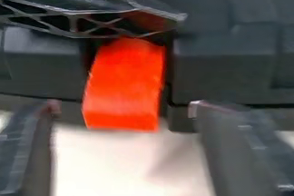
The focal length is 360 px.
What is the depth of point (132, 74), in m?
0.14
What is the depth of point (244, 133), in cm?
7.6
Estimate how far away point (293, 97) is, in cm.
14.7
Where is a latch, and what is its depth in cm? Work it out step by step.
Position in the image: (123, 84)
Edge pixels: (86, 81), (163, 88)
Size in pixels = √((163 - 86)² + (88 - 81)²) = 77 px
Real size ≈ 3.1 cm
Distance = focal length · real size / size in pixels = 360 · 3.1 / 77 = 14.5 cm
